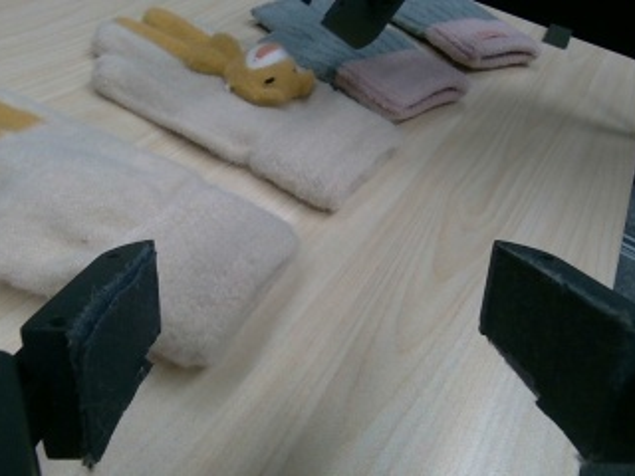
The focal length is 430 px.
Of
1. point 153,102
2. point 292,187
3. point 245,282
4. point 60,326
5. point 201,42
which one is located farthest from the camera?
point 201,42

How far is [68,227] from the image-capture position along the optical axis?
153mm

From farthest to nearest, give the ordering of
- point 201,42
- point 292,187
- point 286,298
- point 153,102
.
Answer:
point 201,42, point 153,102, point 292,187, point 286,298

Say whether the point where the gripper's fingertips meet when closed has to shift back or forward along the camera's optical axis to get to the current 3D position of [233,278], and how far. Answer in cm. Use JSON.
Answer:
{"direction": "forward", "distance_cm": 3.3}

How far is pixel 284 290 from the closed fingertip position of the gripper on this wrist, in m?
0.063

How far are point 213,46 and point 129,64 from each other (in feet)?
0.169

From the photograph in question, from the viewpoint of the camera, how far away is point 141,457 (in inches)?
4.93

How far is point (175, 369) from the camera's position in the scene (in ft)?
0.473

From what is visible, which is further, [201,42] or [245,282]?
[201,42]

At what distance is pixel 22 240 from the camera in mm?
147

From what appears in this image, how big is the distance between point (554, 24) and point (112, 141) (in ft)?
1.381

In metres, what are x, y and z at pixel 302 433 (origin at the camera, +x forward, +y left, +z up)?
(0.139, 0.005, -0.063)

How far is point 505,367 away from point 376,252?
6.8cm

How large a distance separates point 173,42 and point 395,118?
14.4 centimetres

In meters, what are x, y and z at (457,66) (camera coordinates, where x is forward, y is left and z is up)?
(0.332, -0.105, 0.129)

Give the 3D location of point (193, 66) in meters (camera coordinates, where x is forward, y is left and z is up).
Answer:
(0.249, 0.073, 0.101)

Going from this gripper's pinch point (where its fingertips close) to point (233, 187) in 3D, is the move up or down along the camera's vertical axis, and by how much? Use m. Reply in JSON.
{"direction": "up", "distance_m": 0.032}

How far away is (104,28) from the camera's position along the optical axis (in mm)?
257

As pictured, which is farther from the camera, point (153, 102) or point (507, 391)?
point (153, 102)

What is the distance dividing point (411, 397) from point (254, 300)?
6.5 centimetres

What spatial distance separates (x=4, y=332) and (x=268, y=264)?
0.094 m

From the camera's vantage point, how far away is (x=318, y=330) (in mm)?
165

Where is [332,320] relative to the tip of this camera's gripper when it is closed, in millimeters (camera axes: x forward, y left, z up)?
(55, -5, -25)

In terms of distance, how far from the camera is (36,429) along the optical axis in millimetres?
60

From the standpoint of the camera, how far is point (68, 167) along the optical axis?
16.7 centimetres

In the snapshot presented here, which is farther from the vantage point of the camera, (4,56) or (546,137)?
(546,137)

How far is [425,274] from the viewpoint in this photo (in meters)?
0.193
